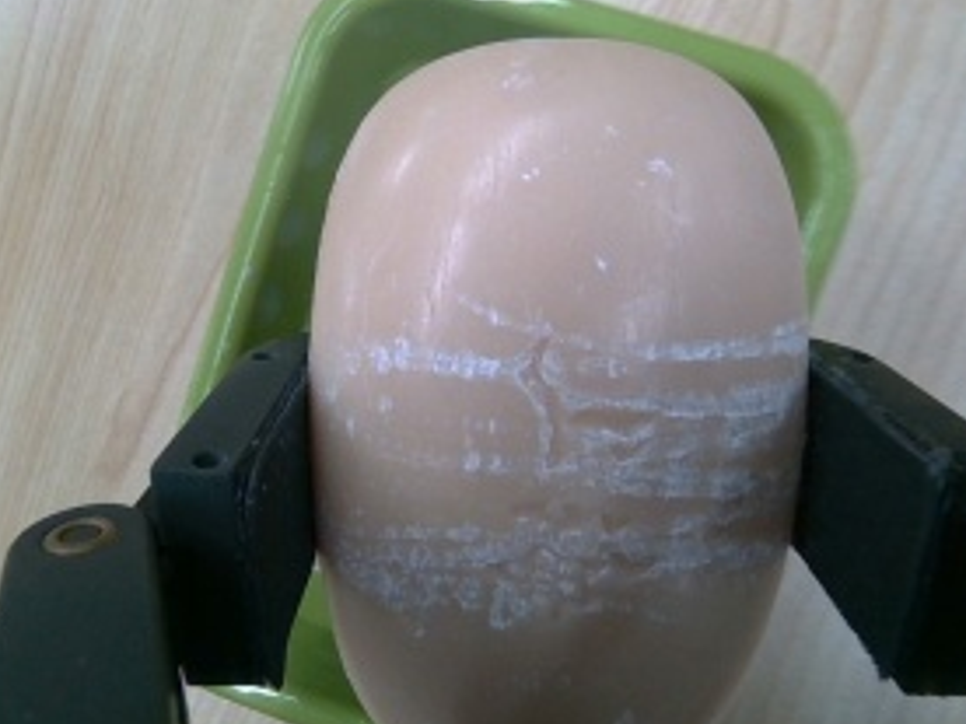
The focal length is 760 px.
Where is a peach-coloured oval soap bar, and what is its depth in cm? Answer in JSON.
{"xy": [558, 362], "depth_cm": 6.9}
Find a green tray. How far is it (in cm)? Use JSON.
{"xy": [418, 8], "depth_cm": 12.3}
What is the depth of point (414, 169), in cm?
7.4
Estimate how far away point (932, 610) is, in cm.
6.8
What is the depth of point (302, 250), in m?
0.134
